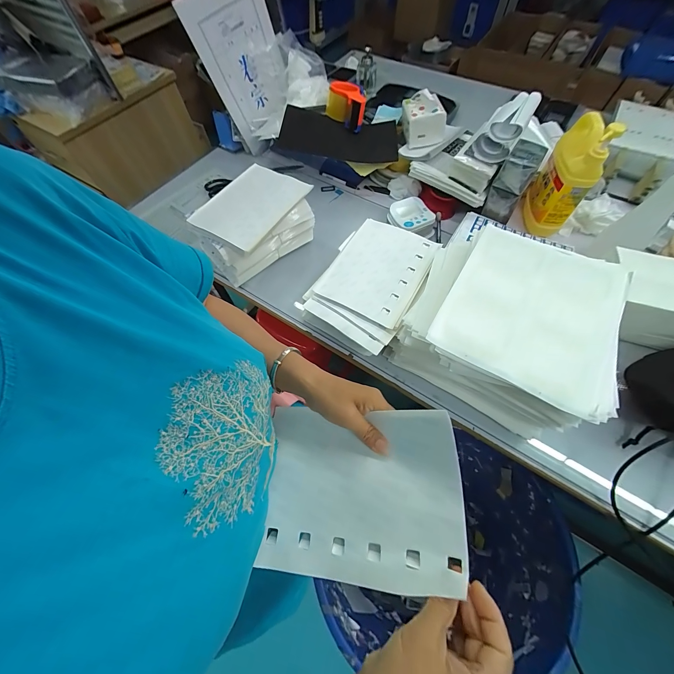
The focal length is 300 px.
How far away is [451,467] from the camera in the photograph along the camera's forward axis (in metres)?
0.289

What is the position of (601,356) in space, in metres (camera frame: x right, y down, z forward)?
(0.363, 0.026, 0.406)

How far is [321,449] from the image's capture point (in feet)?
1.132

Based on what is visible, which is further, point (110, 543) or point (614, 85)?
point (614, 85)

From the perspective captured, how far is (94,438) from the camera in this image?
178 millimetres

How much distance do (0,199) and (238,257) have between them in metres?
0.466

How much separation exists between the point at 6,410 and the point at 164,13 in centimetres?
234.4

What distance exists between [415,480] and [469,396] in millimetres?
291

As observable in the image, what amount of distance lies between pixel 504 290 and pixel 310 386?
1.130 feet

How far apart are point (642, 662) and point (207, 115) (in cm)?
302.4

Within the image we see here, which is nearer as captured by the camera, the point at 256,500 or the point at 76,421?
the point at 76,421

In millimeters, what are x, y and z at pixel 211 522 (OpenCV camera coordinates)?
(-94, 139, 223)

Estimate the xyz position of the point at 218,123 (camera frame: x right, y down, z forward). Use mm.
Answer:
(-337, -610, 846)

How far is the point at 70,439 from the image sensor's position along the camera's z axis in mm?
169

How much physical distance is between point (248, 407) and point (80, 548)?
0.134m

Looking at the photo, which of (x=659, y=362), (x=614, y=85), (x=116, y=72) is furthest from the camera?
(x=614, y=85)

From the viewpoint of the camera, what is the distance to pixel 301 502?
0.332 m

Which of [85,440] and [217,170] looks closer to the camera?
[85,440]

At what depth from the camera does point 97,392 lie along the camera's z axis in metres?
0.183

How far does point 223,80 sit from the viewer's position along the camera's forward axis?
0.762m

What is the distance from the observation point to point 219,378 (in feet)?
0.828

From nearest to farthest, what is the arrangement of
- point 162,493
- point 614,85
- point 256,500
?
point 162,493 → point 256,500 → point 614,85

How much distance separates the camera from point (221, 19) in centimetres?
72.3
